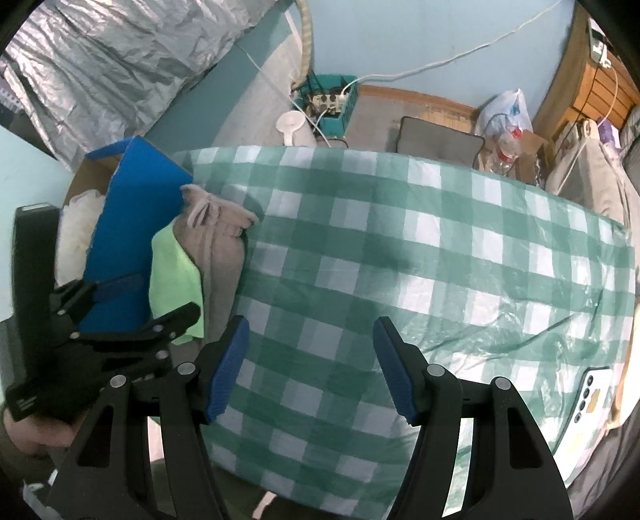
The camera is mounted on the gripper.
| lens-to-spot at (358, 148) distance (inches) | 40.3 |
| camera-nearest of the spot at (231, 369) and the spot at (221, 104) | spot at (231, 369) |
| distance from the spot at (363, 385) to the spot at (325, 449) (inches) | 3.0 |
| depth at the spot at (226, 347) (inches) | 3.5 |
| true distance the spot at (221, 104) to the spot at (231, 369) (inches) | 33.0 |
